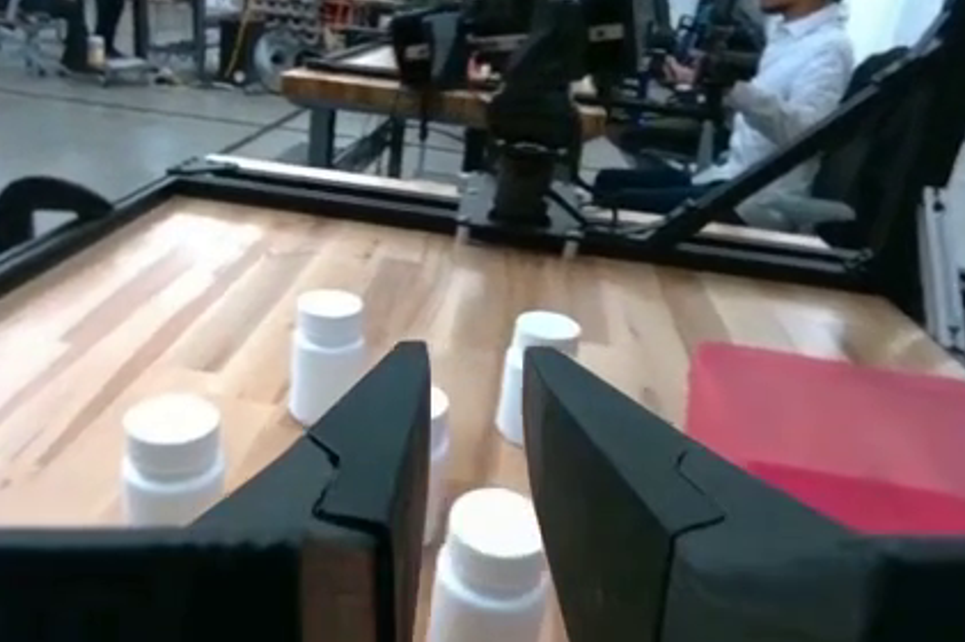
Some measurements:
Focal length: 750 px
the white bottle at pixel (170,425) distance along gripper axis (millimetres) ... 152
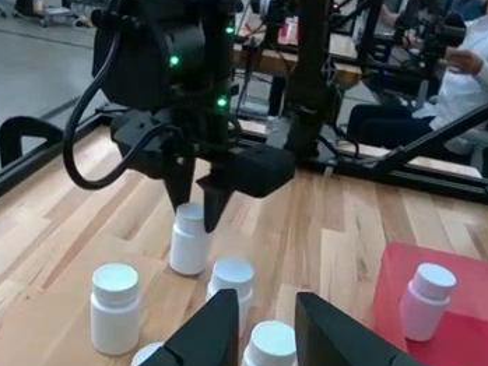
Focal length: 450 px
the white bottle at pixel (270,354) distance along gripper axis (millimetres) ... 172
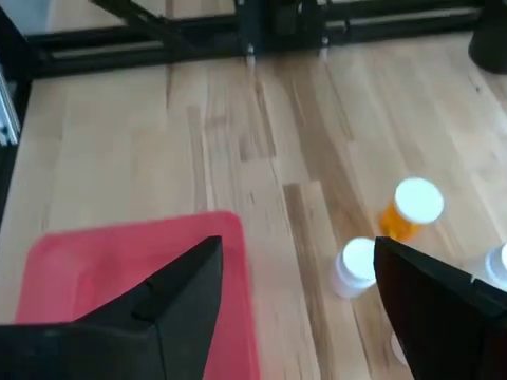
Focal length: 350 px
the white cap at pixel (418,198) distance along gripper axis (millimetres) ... 200
